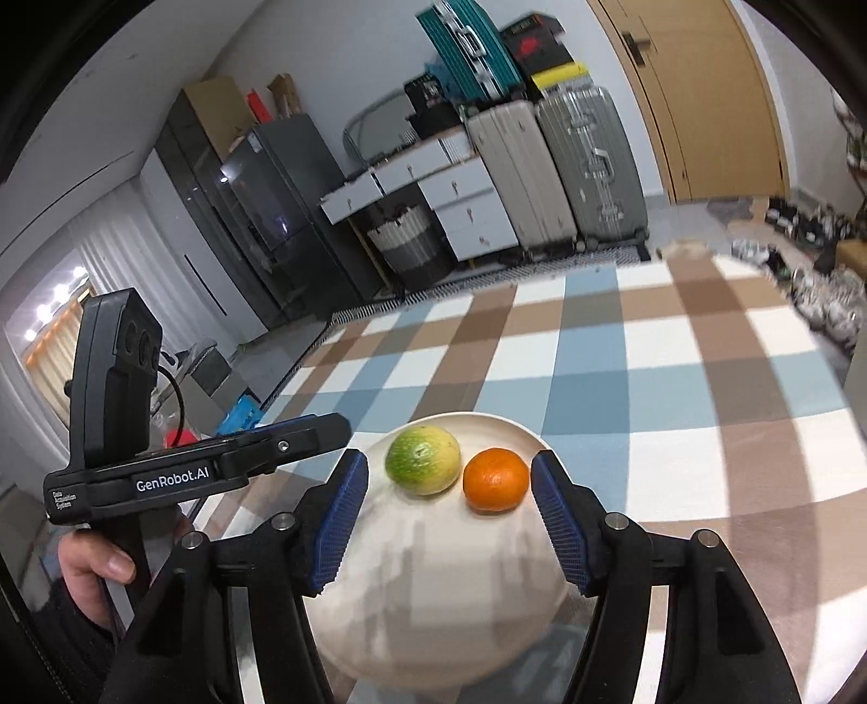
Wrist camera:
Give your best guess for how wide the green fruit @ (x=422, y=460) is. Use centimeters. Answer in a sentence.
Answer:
To grasp the green fruit @ (x=422, y=460), the gripper must open about 5.4cm.
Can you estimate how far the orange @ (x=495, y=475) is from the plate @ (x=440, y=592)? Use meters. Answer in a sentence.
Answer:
The Euclidean distance from the plate @ (x=440, y=592) to the orange @ (x=495, y=475) measures 0.086m.
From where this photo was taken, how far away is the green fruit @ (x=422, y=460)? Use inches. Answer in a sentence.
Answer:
The estimated depth of the green fruit @ (x=422, y=460) from the camera is 8.7in.
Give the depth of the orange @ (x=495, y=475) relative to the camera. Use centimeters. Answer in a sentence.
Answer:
From where the picture was taken, the orange @ (x=495, y=475) is about 19.7cm away.
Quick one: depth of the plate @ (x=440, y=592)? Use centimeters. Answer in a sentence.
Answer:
Relative to the camera, the plate @ (x=440, y=592) sits at a depth of 17.9cm.
